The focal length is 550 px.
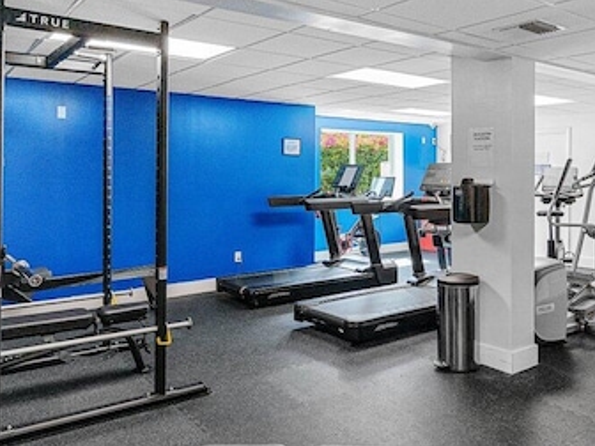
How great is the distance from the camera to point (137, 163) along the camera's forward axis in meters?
6.41

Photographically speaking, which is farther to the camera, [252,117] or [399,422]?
[252,117]

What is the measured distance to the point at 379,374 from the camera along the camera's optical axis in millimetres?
4141

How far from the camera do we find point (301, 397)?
12.3ft

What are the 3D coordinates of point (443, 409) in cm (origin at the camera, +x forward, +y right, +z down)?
(349, 93, 117)

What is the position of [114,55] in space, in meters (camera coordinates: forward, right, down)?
(4.37, -1.46, -1.35)

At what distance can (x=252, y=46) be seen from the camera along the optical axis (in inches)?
161

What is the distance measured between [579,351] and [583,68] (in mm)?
2409

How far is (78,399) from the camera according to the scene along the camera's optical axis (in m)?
3.80

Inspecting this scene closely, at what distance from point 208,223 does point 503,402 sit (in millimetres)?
4295

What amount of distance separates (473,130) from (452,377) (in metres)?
1.88

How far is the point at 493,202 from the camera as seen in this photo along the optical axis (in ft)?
13.3

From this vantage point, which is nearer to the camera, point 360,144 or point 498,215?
point 498,215

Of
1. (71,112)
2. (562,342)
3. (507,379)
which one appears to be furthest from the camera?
(71,112)

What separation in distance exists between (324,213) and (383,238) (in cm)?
293

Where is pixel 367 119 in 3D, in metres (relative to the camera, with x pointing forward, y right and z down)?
(9.52, 1.26, -1.86)

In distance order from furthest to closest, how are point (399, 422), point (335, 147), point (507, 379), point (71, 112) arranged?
1. point (335, 147)
2. point (71, 112)
3. point (507, 379)
4. point (399, 422)

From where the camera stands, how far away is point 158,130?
351 cm

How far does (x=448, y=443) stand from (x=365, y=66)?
10.3 feet

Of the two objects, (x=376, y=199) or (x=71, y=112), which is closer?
(x=71, y=112)

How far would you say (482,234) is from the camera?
417 cm

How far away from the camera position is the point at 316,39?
379 cm

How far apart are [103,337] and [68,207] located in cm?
288
